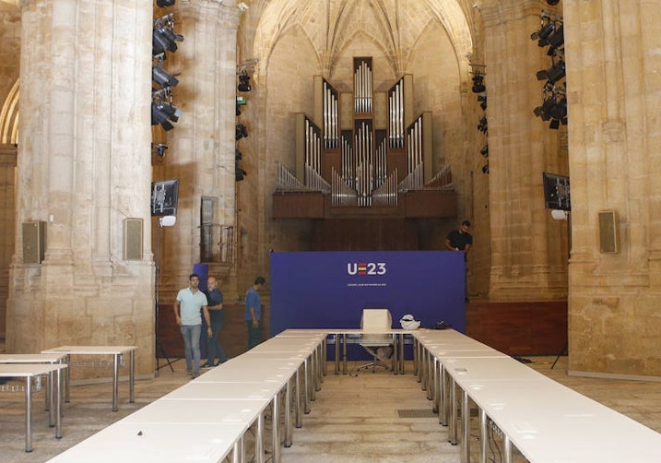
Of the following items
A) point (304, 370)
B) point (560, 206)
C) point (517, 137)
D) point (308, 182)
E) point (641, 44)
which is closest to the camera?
point (304, 370)

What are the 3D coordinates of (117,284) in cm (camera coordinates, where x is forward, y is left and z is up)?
(900, 254, -63)

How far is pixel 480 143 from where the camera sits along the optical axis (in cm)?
2056

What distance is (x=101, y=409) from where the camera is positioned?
7069mm

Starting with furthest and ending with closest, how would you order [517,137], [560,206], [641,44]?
[517,137]
[560,206]
[641,44]

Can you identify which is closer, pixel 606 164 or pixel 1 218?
pixel 606 164

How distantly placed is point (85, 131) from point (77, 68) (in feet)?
2.49

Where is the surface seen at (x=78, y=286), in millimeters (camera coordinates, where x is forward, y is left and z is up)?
(8697, 2895, -628)

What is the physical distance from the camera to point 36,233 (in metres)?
8.68

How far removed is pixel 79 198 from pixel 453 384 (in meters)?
5.37

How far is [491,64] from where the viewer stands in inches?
616

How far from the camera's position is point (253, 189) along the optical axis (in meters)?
22.0

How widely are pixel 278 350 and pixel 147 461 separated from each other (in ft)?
13.3

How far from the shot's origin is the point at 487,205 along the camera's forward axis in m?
20.0

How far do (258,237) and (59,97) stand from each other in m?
13.7

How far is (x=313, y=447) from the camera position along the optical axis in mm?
5557

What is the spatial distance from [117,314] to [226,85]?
847cm

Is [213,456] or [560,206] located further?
[560,206]

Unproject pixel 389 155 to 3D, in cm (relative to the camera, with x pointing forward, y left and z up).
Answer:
(2456, -193, 249)

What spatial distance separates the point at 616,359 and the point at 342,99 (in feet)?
58.6

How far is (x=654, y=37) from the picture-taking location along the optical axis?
895 centimetres

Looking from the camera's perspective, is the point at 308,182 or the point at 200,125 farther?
the point at 308,182

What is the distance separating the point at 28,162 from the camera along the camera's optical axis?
907 centimetres
